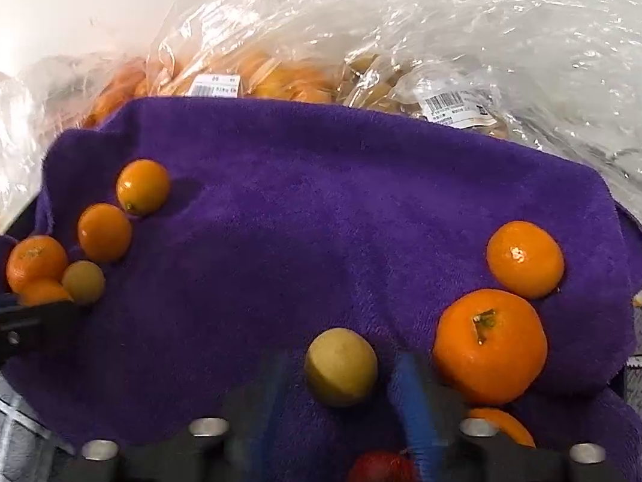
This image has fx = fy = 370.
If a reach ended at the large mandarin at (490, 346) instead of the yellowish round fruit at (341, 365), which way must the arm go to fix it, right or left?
Left

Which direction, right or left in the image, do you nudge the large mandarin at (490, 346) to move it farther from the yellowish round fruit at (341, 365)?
Right

